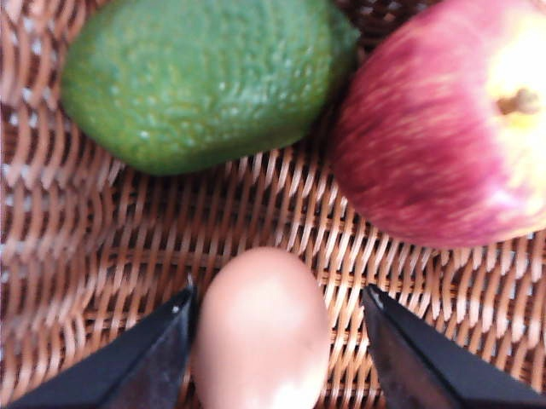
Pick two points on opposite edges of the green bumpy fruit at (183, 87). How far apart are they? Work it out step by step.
Real size ≈ 7.2 cm
Opposite edges: (61, 87), (337, 87)
Size in pixels = 337 - 61 = 276 px
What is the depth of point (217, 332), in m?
0.110
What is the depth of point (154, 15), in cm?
8.8
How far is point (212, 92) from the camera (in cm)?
9.2
